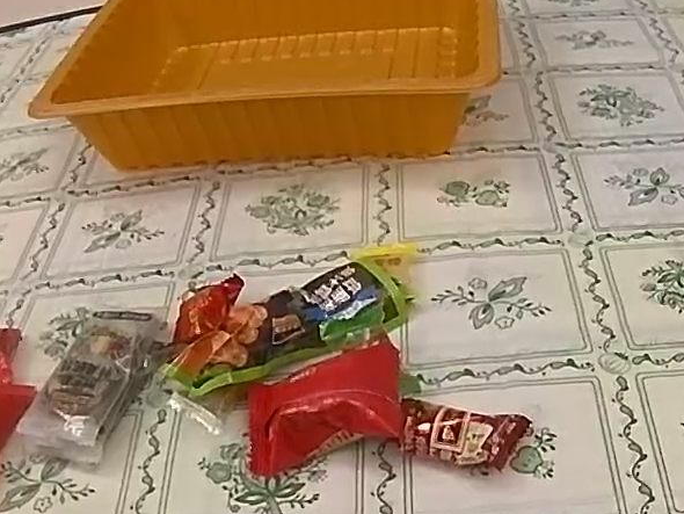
Checking: how far is the orange tray from my camera right now? Use centimeters. Tell me briefly.
58.6 cm or so.
What's the actual width across the dark red wrapper at (346,398)? Use centimeters. Tell me briefly.
Approximately 3.4 cm.
Say the depth of the dark red wrapper at (346,398). Use centimeters. Tell me briefly.
32.9 cm from the camera.
From the image, estimate how long the dark red wrapper at (346,398) really is. Use centimeters. Tell me briefly.
6.1 cm, roughly.
